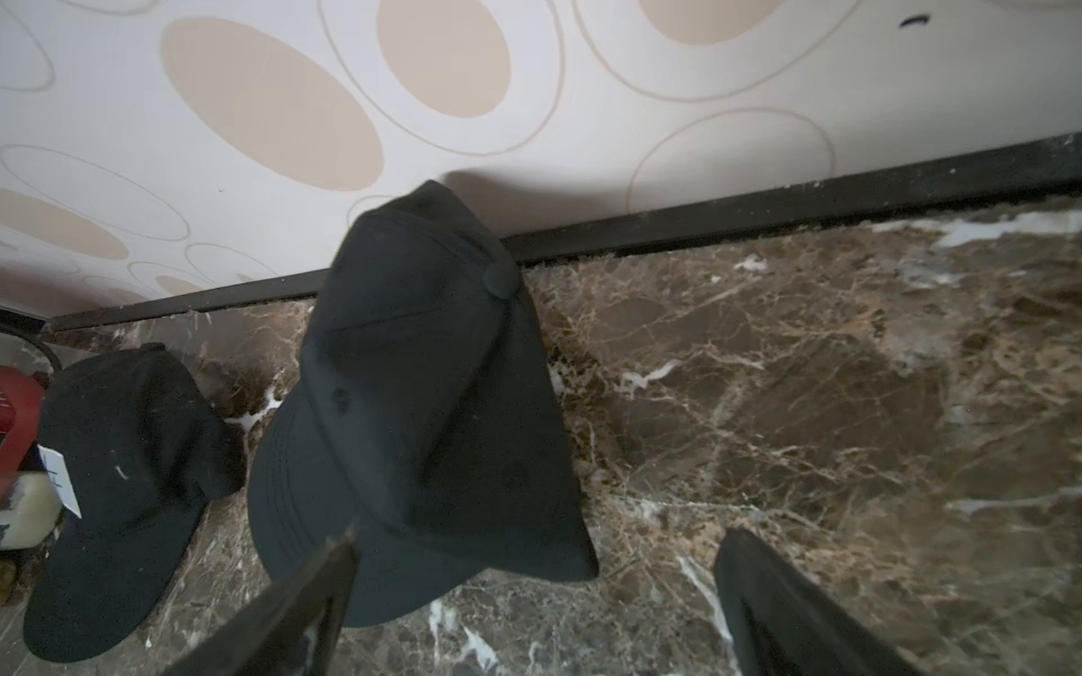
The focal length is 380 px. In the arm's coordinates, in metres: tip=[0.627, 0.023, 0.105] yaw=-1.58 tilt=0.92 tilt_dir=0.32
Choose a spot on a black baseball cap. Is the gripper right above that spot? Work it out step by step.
Black baseball cap: at (415, 444)
Spot straight below the gripper: (571, 543)
Gap right in the picture ≈ -0.049 m
Gap up in the picture ≈ 0.028 m
Picture right, in the arm's axes = (cos(yaw), sin(yaw)) = (cos(-1.58), sin(-1.58)) = (-0.009, -1.000)
Picture up, in the arm's axes = (-sin(yaw), cos(yaw)) = (1.000, -0.009)
Move = gap right × picture right + gap up × picture up = -0.049 × (-0.009, -1.000) + 0.028 × (1.000, -0.009) = (0.028, 0.049) m
Goal = tip + move = (0.627, 0.023) + (0.028, 0.049) = (0.655, 0.072) m
Length of the move = √(0.028² + 0.049²) = 0.056 m
Lined up (within 0.02 m)? 0.056 ≥ 0.02, so no
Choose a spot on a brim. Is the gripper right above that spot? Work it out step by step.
Brim: at (306, 505)
Spot straight below the gripper: (571, 543)
Gap right in the picture ≈ -0.172 m
Gap up in the picture ≈ 0.007 m
Picture right, in the arm's axes = (cos(yaw), sin(yaw)) = (cos(-1.58), sin(-1.58)) = (-0.009, -1.000)
Picture up, in the arm's axes = (-sin(yaw), cos(yaw)) = (1.000, -0.009)
Move = gap right × picture right + gap up × picture up = -0.172 × (-0.009, -1.000) + 0.007 × (1.000, -0.009) = (0.009, 0.172) m
Goal = tip + move = (0.627, 0.023) + (0.009, 0.172) = (0.636, 0.195) m
Length of the move = √(0.009² + 0.172²) = 0.172 m
Lined up (within 0.02 m)? 0.172 ≥ 0.02, so no
